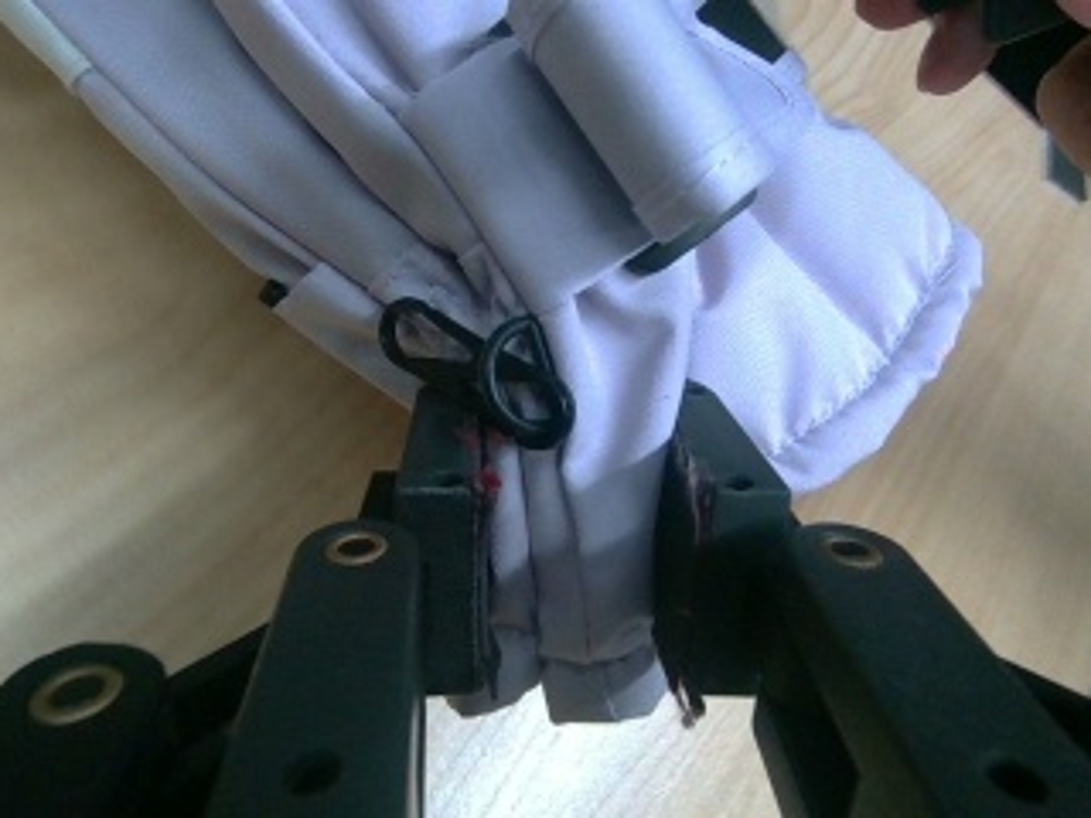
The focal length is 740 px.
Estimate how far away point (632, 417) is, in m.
0.092
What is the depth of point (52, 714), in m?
0.056
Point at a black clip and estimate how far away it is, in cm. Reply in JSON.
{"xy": [479, 376], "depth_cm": 8.9}
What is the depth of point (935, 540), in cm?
21.5
